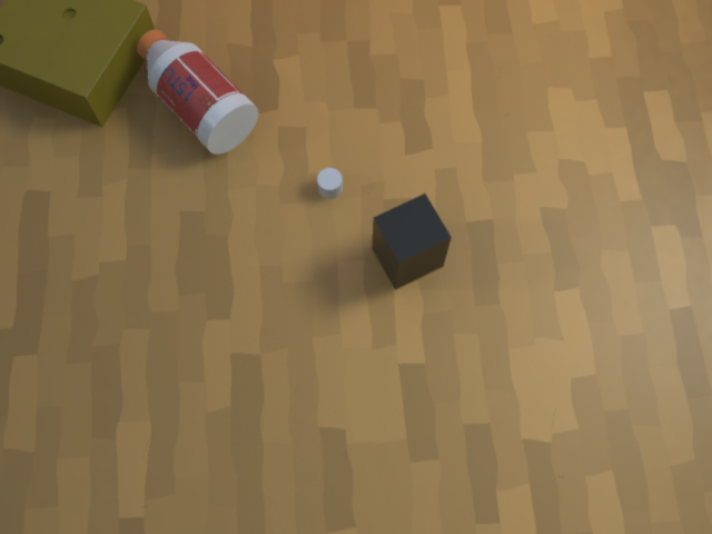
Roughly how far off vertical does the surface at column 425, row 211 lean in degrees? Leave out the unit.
90
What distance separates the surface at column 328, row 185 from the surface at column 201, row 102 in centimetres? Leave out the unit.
13.4
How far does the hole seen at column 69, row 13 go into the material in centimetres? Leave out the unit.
0.4
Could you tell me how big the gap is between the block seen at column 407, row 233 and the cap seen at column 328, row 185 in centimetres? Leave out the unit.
6.0
